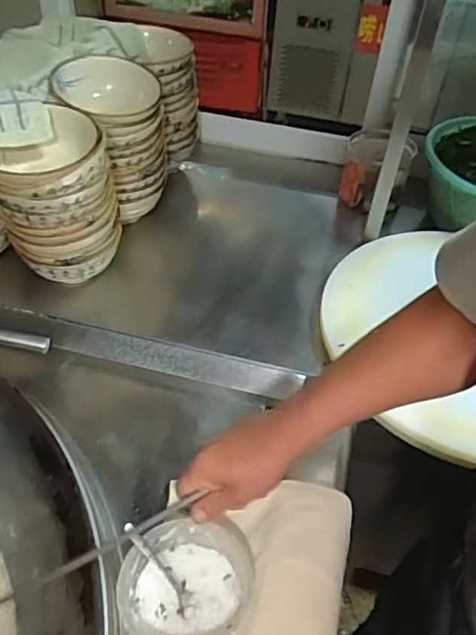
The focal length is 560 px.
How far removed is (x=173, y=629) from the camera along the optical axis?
595mm

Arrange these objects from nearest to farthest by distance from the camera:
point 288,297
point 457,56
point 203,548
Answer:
point 203,548 < point 288,297 < point 457,56

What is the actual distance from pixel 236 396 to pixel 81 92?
1.783ft

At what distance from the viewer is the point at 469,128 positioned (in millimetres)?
1040

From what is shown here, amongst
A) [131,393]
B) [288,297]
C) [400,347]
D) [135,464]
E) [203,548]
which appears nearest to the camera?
[400,347]

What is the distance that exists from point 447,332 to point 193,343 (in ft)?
1.417

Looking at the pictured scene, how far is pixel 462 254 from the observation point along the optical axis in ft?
1.374

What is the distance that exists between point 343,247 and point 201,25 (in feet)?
6.442

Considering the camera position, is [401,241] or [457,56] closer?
[401,241]

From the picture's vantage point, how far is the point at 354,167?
1.083 metres

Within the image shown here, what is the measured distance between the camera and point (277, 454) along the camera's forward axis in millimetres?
509

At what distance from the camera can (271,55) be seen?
7.832ft

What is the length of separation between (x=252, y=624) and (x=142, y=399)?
346 millimetres

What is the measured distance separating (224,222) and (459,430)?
0.619m

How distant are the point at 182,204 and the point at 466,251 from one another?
838mm

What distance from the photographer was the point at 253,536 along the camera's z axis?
664 millimetres

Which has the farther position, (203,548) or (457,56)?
(457,56)

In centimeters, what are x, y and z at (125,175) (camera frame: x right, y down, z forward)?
(-18.2, -23.0, 90.7)

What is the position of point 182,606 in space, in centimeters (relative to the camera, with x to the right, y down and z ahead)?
(-6.2, 31.9, 60.6)

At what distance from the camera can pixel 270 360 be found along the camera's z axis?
818 millimetres

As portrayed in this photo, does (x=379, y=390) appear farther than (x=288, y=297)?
No

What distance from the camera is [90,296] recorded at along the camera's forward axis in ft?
3.006

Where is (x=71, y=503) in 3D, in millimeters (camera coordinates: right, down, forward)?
(-196, 218, 649)
